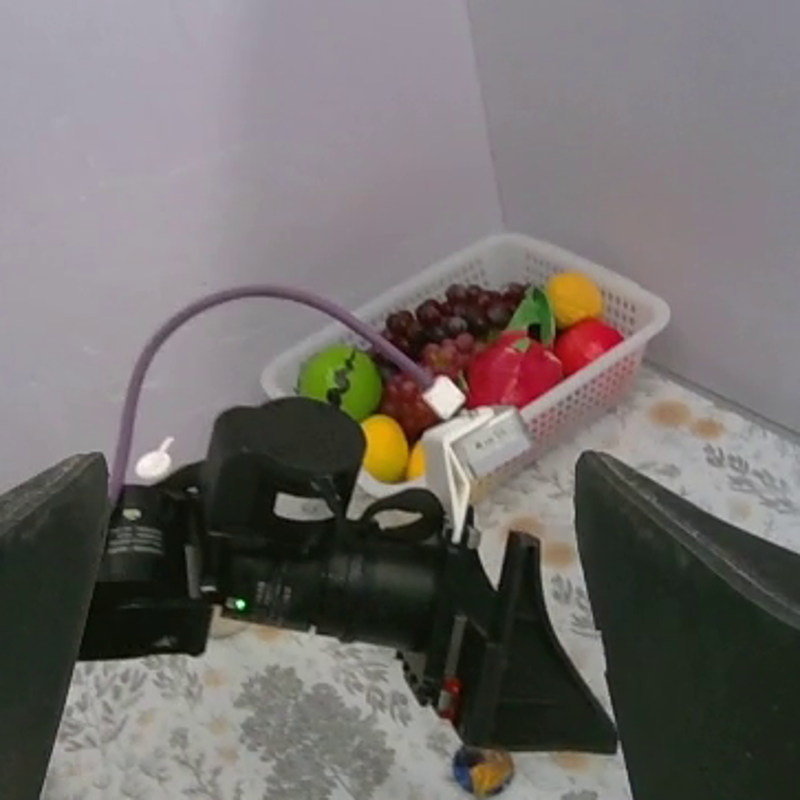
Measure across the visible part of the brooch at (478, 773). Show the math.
True size ≈ 4.2 cm
Edges: (452, 771), (511, 776)
Apparent size = √((511 − 452)² + (776 − 771)²) = 59 px
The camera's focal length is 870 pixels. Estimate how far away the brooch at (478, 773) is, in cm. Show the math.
Distance = focal length × true size ÷ apparent size = 870 × 4.2 ÷ 59 = 61.9 cm
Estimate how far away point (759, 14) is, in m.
0.639
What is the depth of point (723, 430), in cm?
82.1
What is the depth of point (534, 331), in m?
0.862
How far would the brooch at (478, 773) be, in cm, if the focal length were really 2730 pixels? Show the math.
Distance = focal length × true size ÷ apparent size = 2730 × 4.2 ÷ 59 = 194.3 cm
